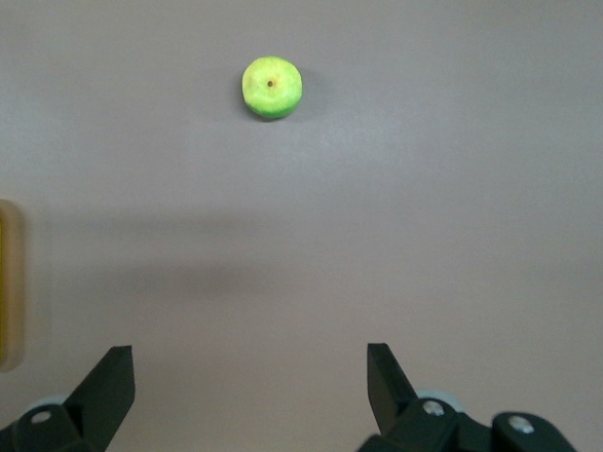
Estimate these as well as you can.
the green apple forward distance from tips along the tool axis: 366 mm.
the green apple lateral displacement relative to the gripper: Right 7 mm.
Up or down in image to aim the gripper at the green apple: Up.
